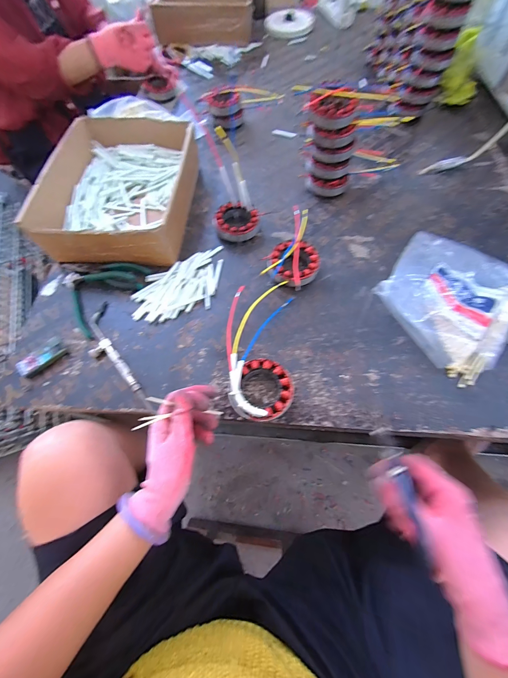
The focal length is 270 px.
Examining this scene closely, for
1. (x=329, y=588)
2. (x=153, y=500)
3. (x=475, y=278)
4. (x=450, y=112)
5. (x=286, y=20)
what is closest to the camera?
(x=153, y=500)

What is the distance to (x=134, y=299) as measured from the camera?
46.5 cm

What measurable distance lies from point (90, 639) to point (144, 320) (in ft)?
1.270

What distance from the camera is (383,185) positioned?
58.2cm

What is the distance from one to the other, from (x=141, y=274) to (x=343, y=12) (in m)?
1.149

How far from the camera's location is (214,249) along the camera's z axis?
20.17 inches

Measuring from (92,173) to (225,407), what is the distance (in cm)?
56.2

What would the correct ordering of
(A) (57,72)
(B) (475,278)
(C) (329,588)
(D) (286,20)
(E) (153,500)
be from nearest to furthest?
(E) (153,500) → (C) (329,588) → (B) (475,278) → (A) (57,72) → (D) (286,20)

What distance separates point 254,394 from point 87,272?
36.8 cm

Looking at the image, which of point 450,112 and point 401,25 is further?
point 450,112

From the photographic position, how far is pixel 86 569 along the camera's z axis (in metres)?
0.268

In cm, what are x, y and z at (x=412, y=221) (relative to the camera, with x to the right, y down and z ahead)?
(32.0, -23.7, 54.2)

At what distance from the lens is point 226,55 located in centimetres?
83.8

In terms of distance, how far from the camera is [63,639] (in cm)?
25.2

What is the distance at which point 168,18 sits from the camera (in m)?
0.828

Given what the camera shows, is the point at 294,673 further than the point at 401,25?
No

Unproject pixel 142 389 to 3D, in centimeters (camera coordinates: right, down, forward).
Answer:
(-16.5, 7.5, 39.7)

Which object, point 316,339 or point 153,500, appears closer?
point 153,500

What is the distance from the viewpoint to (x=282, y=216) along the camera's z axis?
0.552 metres

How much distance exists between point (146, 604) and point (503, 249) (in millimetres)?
793

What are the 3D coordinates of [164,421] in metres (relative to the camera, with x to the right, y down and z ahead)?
(-0.105, 0.097, 0.315)

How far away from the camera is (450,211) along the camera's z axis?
54.4 cm

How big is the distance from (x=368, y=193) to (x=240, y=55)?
2.297 feet
